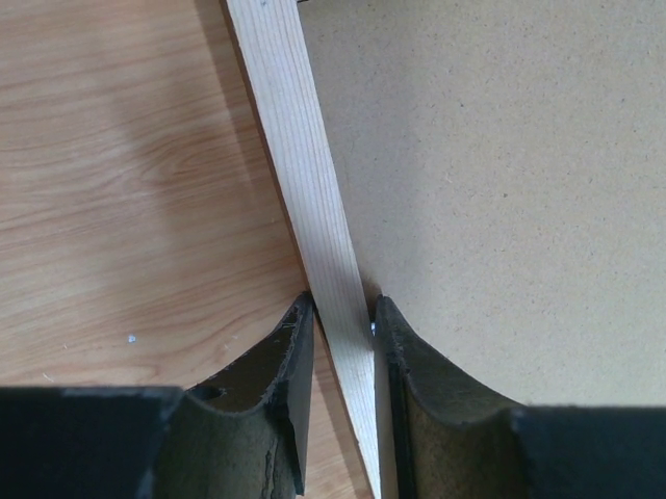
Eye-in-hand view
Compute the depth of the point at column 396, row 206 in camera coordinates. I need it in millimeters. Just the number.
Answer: 147
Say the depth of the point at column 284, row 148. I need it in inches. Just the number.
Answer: 5.0
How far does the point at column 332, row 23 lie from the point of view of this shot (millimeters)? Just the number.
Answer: 122
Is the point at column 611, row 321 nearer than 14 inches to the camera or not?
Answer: Yes.
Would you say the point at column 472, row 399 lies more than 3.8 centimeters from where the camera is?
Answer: Yes.
